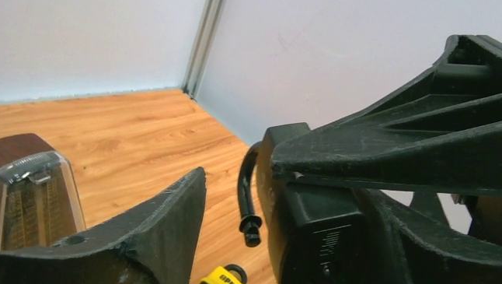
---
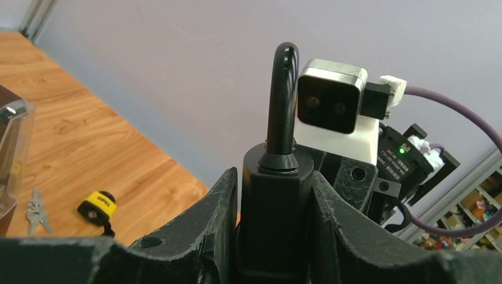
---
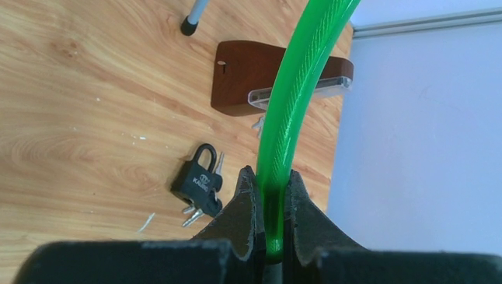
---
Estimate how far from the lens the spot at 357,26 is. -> 98.9 centimetres
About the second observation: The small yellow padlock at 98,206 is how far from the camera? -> 51.8 centimetres
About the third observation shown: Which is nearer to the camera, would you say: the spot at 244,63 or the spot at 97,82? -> The spot at 97,82
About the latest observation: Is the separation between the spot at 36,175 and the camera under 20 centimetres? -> No
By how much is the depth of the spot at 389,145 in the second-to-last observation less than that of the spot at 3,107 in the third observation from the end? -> 26.4 centimetres
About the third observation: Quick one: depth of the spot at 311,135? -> 78.1 centimetres
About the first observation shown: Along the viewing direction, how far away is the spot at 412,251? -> 7.4 centimetres
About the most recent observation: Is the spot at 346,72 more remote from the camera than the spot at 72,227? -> Yes
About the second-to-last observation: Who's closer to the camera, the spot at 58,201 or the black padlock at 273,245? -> The black padlock at 273,245
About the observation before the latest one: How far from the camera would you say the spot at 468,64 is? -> 67.4 centimetres
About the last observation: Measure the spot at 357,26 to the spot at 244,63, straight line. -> 64.9 centimetres
